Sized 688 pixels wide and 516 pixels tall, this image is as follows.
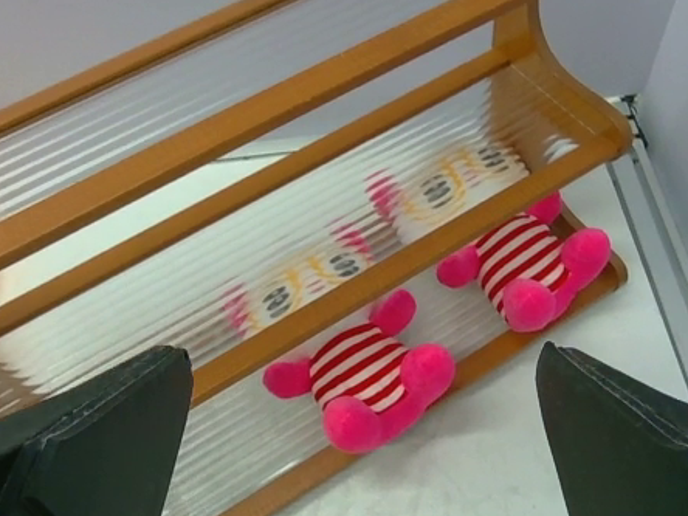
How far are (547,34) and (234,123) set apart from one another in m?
0.443

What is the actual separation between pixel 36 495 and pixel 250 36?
0.311 metres

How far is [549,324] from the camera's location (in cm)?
52.0

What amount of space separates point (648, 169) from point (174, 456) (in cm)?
62.6

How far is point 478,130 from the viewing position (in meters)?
0.528

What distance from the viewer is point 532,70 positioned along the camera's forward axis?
18.97 inches

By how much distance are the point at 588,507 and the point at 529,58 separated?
1.409 ft

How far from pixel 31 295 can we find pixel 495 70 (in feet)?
1.303

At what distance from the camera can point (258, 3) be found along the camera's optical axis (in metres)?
0.358

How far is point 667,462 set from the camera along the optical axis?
0.084 meters

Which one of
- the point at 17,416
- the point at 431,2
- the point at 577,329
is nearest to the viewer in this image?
the point at 17,416

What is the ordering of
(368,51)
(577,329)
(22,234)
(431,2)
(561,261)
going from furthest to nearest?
(577,329)
(561,261)
(431,2)
(368,51)
(22,234)

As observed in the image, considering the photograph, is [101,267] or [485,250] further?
[485,250]

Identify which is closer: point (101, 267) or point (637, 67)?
point (101, 267)

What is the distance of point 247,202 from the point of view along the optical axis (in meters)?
0.466

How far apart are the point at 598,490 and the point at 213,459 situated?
1.446ft

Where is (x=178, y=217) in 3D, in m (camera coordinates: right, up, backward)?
(-0.126, 0.031, -0.470)

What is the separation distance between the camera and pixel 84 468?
9.9 cm

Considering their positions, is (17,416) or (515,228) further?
(515,228)

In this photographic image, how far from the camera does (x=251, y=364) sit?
376 millimetres

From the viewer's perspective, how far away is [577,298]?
1.711 ft

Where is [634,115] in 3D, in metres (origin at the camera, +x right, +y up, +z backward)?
(0.338, 0.166, -0.699)

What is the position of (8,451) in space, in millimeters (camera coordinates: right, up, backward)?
(-45, -26, -81)
